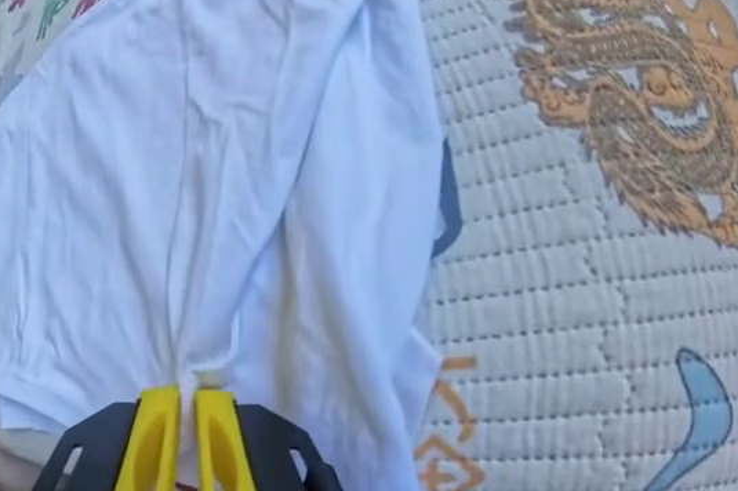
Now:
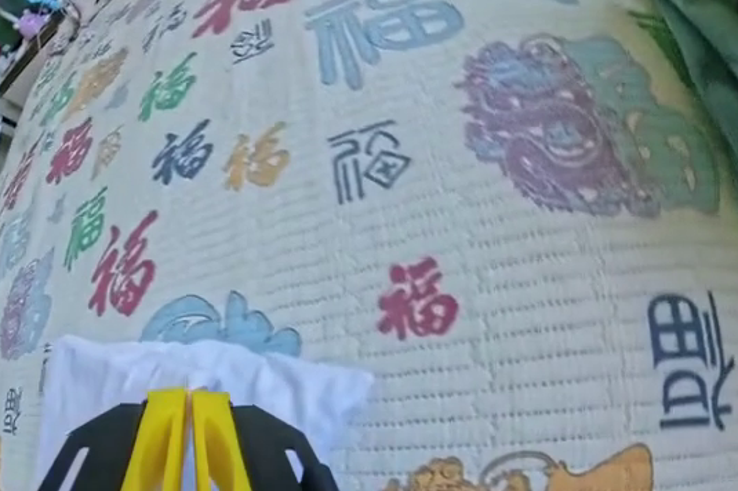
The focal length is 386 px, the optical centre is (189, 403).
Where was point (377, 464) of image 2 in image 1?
out of view
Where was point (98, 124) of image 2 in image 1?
out of view
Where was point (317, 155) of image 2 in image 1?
out of view
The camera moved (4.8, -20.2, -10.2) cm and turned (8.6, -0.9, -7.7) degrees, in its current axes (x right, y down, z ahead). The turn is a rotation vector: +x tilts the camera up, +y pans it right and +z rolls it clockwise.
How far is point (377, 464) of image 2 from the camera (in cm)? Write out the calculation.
In image 1: out of view, so can't triangulate
Estimated depth ≈ 18.9 cm
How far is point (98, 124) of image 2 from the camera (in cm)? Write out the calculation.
In image 1: out of view, so can't triangulate
Estimated depth ≈ 49.3 cm
